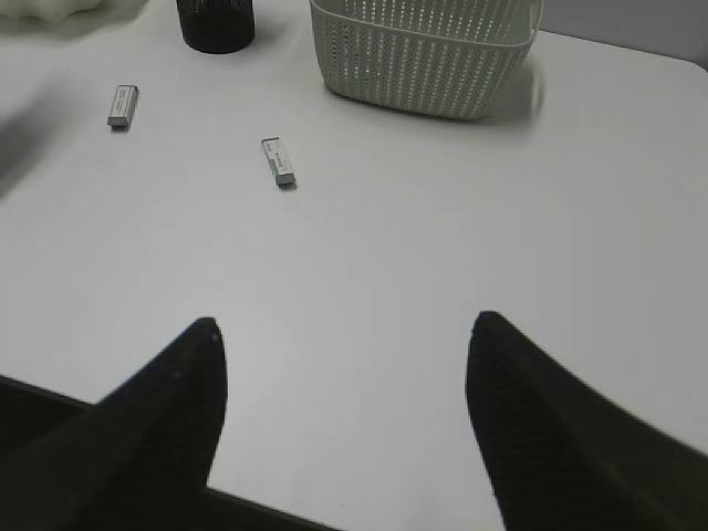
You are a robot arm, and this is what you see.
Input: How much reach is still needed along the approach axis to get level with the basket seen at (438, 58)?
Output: 39.4 centimetres
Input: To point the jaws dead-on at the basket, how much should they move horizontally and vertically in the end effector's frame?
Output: Right 8.3 centimetres, then up 2.6 centimetres
